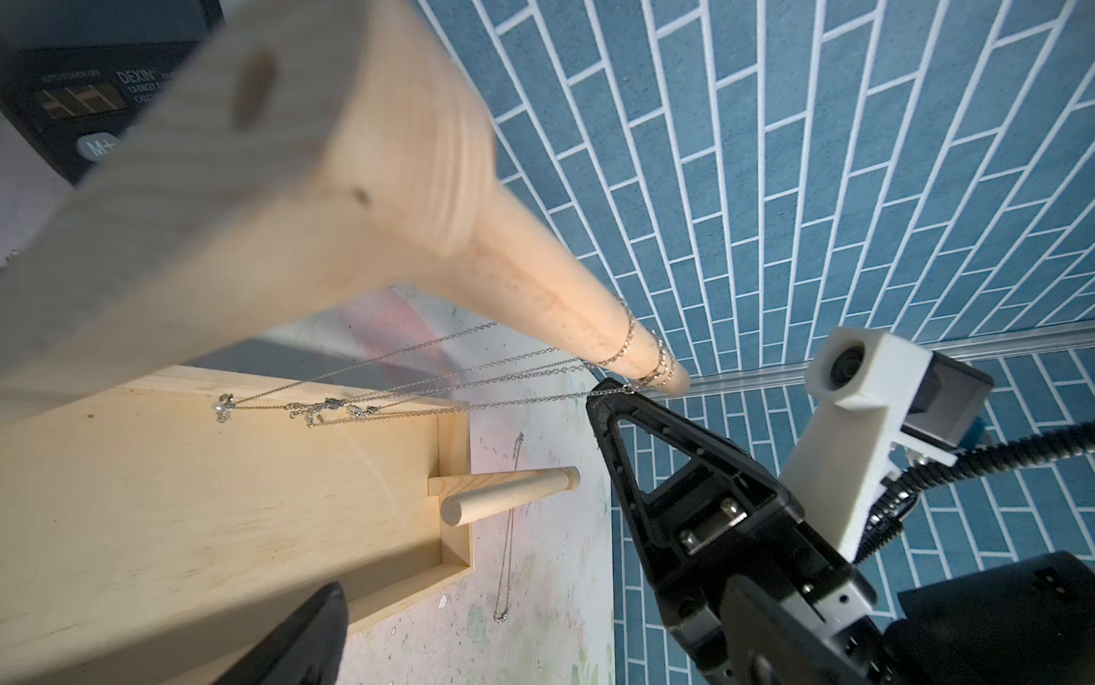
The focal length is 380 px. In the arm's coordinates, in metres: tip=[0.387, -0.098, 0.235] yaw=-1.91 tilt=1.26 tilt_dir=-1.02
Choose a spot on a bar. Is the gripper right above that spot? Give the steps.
Bar: pixel (534, 278)
Spot straight below the gripper: (139, 557)
Error right in the picture: about -0.046 m (measured parallel to the ground, though from here the point appears right of the landing spot)
Error up in the picture: about 0.049 m
Picture right, in the arm's axes = (cos(yaw), sin(yaw)) = (cos(-1.91), sin(-1.91)) = (-0.333, -0.943)
Picture up, in the arm's axes = (-sin(yaw), cos(yaw)) = (0.943, -0.333)
Move = error right * picture right + error up * picture up = -0.046 * (-0.333, -0.943) + 0.049 * (0.943, -0.333) = (0.062, 0.027) m
Target = tip + move = (0.387, -0.098) + (0.062, 0.027) = (0.449, -0.071) m
Distance to move = sqrt(0.062^2 + 0.027^2) = 0.068 m
Lined up (within 0.02 m)? 0.068 >= 0.02, so no
